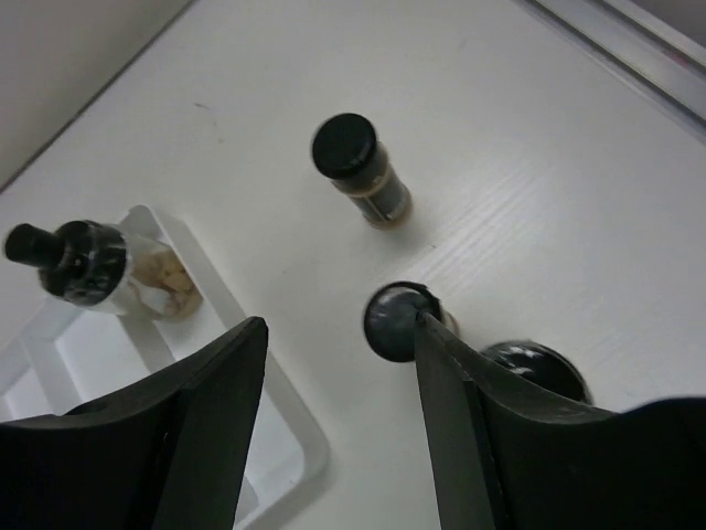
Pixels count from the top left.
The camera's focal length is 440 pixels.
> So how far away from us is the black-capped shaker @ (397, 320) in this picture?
about 215 mm
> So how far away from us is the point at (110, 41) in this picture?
about 477 mm
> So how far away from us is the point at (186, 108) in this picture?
about 441 mm
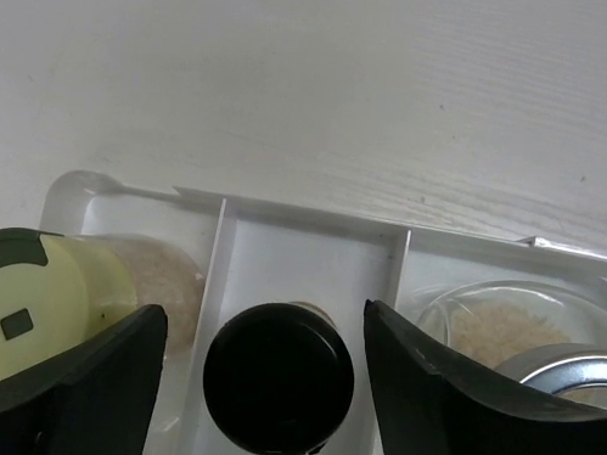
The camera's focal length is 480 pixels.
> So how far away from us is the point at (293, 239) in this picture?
about 235 mm
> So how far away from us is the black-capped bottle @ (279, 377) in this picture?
about 123 mm
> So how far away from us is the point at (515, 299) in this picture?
about 227 mm
